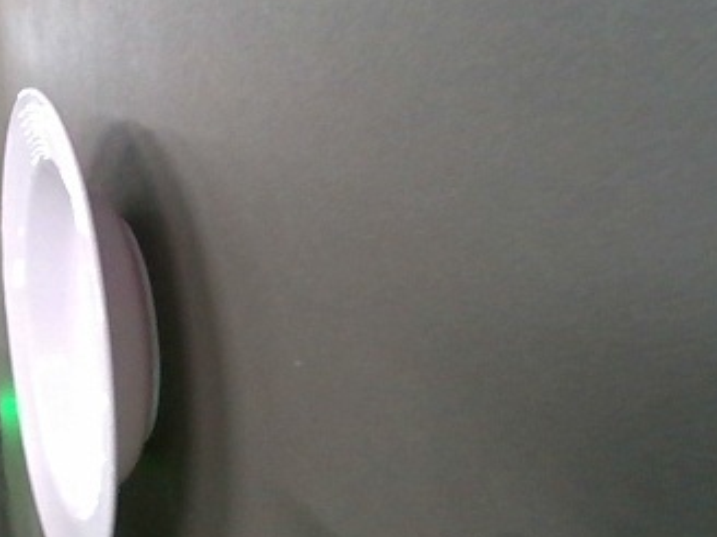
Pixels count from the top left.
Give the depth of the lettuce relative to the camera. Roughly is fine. This photo doesn't show any lettuce.
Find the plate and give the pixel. 55,426
